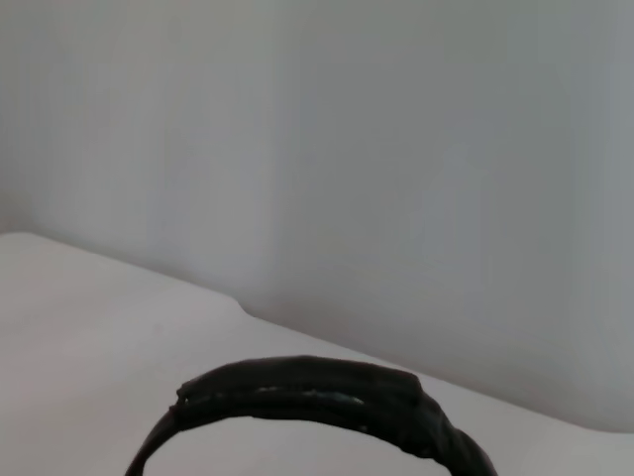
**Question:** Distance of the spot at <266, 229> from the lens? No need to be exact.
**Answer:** ~61 centimeters

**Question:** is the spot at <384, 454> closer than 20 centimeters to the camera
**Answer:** no

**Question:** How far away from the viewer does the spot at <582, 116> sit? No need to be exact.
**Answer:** ~42 centimeters

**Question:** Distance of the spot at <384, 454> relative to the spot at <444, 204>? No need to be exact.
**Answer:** ~20 centimeters

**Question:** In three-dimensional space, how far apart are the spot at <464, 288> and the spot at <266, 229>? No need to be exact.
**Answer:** ~21 centimeters

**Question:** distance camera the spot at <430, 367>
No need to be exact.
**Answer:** ~54 centimeters

